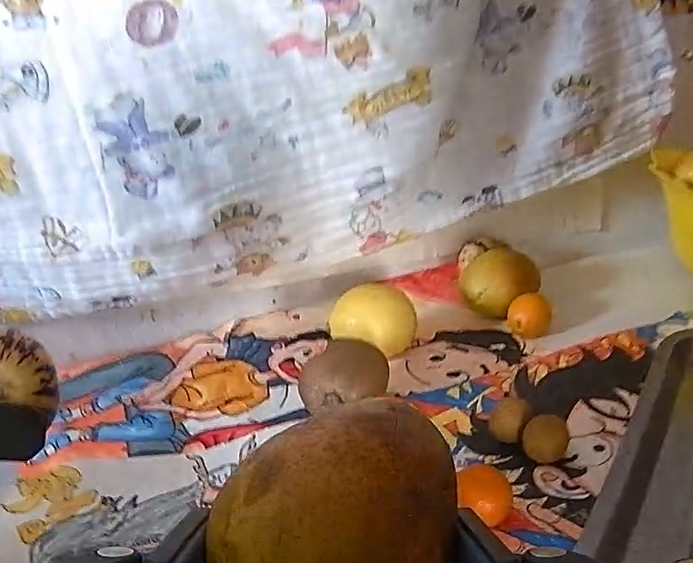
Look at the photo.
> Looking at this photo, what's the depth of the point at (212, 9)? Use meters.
Approximately 0.425 m.
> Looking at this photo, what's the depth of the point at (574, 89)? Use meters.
Approximately 0.535 m.
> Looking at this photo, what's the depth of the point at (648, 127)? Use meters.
Approximately 0.572 m.
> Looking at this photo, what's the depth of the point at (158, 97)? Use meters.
Approximately 0.434 m.
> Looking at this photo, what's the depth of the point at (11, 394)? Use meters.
Approximately 0.198 m.
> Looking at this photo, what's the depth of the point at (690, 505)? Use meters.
Approximately 0.301 m.
